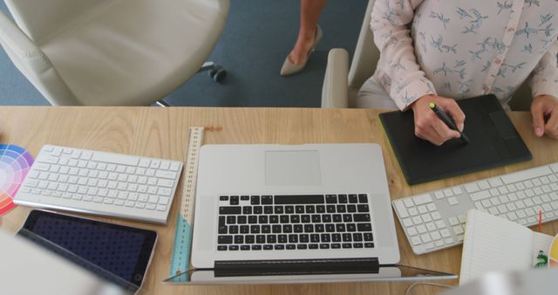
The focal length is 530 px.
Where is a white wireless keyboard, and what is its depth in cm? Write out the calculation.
Position in the image: (101, 183)
Endpoints: (26, 178), (174, 188)
Size in pixels = √((174 − 26)² + (188 − 178)²) = 148 px
Physical size ≈ 27.9 cm
Depth = focal length × physical size / size in pixels = 530 × 27.9 / 148 = 99.9 cm
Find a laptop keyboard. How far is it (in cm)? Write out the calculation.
Position in the image: (294, 222)
Endpoints: (219, 223), (370, 222)
Size in pixels = √((370 − 219)² + (223 − 222)²) = 151 px
Physical size ≈ 27.3 cm
Depth = focal length × physical size / size in pixels = 530 × 27.3 / 151 = 95.8 cm
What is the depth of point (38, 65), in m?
1.208
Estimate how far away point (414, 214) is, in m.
0.987
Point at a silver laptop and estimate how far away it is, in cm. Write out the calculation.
Position in the image: (292, 208)
Endpoints: (196, 206), (390, 208)
Size in pixels = √((390 − 196)² + (208 − 206)²) = 194 px
Physical size ≈ 35.4 cm
Depth = focal length × physical size / size in pixels = 530 × 35.4 / 194 = 96.7 cm
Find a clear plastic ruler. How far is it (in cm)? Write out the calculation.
Position in the image: (187, 207)
Endpoints: (180, 278), (196, 126)
Size in pixels = √((196 − 180)² + (278 − 126)²) = 153 px
Physical size ≈ 28.1 cm
Depth = focal length × physical size / size in pixels = 530 × 28.1 / 153 = 97.3 cm
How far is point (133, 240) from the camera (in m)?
0.946
